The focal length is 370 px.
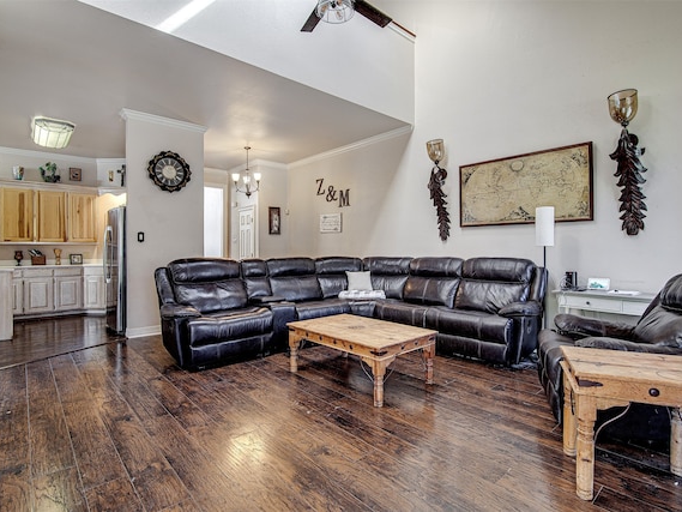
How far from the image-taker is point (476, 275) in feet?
14.3

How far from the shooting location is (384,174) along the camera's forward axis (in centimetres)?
592

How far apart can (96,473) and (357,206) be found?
16.9 ft

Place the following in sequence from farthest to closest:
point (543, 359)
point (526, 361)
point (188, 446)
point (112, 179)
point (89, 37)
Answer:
1. point (112, 179)
2. point (526, 361)
3. point (89, 37)
4. point (543, 359)
5. point (188, 446)

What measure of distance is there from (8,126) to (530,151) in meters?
6.92

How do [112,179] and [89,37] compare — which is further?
[112,179]

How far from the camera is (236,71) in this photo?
12.2 feet

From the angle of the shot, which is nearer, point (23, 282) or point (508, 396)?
point (508, 396)

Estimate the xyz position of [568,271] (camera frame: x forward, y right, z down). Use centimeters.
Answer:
(394, 243, 16)

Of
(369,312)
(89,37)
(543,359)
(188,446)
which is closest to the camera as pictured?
(188,446)

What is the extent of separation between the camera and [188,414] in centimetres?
251

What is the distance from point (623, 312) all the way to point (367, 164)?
13.5 feet

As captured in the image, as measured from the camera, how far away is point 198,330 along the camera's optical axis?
340cm

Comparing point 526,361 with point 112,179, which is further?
point 112,179

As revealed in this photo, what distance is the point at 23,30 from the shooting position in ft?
9.67

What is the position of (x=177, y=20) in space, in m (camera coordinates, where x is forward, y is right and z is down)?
(3.05, -1.35, -1.94)

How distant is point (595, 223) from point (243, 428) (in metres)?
3.80

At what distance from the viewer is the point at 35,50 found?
3.25 meters

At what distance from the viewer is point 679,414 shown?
1.81 m

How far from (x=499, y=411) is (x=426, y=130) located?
4005 millimetres

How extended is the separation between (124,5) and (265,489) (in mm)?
3429

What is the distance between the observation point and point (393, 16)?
19.0ft

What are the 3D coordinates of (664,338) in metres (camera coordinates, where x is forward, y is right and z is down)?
(2.17, 1.91, 0.49)
